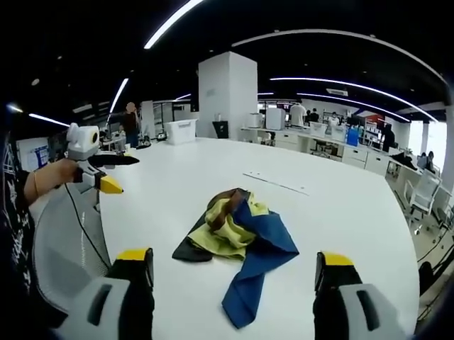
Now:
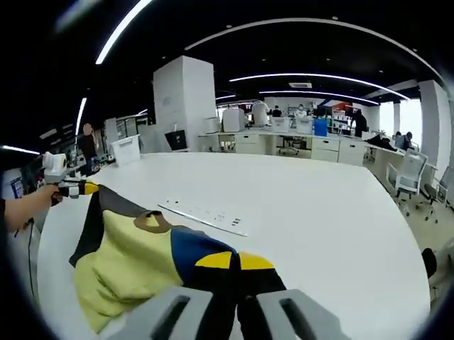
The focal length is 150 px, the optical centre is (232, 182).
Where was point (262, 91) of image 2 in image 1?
[299, 93]
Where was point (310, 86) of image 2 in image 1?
[346, 94]
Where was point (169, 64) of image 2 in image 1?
[215, 58]
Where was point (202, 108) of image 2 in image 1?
[245, 103]
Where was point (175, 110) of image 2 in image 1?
[220, 101]
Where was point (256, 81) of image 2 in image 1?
[295, 83]
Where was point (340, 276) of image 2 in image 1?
[358, 219]
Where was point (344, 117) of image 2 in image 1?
[376, 129]
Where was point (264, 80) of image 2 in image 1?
[303, 82]
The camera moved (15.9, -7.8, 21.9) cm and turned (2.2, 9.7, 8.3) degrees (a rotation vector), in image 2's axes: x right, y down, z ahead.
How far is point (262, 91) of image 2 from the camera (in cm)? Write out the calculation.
Same point in image 1: (299, 93)
Lens distortion: too large to triangulate
Estimated depth ≈ 539.2 cm
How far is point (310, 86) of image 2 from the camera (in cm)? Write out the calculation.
Same point in image 1: (346, 94)
Lens distortion: too large to triangulate
Estimated depth ≈ 444.5 cm
